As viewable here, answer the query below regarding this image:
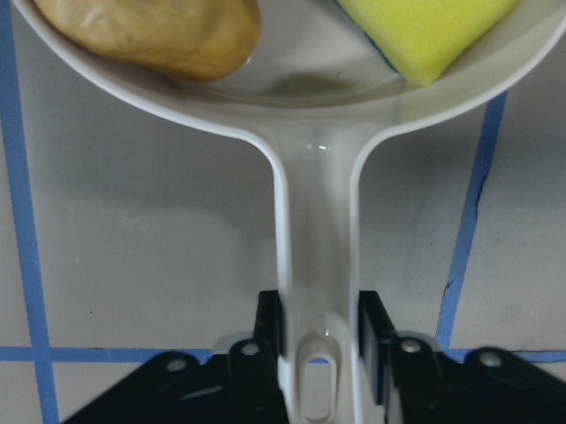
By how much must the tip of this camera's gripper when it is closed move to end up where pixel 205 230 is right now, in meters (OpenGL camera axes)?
(-0.056, 0.029, -0.061)

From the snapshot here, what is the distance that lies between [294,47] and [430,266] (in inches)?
5.62

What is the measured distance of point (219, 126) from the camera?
0.471 feet

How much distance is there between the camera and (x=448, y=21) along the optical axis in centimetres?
15.8

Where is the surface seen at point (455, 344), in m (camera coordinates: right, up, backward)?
(0.104, -0.084, -0.259)

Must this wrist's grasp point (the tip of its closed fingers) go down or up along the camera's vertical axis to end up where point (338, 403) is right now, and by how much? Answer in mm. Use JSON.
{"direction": "down", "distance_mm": 36}

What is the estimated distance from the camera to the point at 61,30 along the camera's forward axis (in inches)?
5.38

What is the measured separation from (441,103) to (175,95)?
104 millimetres

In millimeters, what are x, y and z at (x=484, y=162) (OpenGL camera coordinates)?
(105, 27, -223)

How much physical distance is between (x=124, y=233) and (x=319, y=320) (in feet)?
0.379

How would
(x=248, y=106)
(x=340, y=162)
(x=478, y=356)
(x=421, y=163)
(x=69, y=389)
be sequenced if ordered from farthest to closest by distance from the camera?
1. (x=69, y=389)
2. (x=421, y=163)
3. (x=248, y=106)
4. (x=340, y=162)
5. (x=478, y=356)

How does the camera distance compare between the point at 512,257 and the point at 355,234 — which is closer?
the point at 355,234

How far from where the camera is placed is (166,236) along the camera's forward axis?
0.219 m

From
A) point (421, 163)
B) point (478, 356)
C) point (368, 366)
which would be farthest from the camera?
point (421, 163)

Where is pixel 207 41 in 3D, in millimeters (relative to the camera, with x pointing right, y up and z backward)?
(-31, 64, -155)

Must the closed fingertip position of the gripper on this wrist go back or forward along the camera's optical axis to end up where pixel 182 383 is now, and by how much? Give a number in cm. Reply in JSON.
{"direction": "back", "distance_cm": 6.0}

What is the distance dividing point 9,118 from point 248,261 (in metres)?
0.135

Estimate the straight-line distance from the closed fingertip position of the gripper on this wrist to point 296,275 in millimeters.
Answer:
16

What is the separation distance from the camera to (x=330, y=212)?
16.1 centimetres

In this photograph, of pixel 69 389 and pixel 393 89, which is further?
pixel 69 389

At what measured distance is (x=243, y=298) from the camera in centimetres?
23.4

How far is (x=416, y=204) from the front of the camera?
8.93 inches

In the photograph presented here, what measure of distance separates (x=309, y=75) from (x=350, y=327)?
115mm

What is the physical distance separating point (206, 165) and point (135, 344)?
113 mm

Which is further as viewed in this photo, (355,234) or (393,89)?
(393,89)

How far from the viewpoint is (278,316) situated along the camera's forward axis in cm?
13.9

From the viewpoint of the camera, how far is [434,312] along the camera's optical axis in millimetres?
250
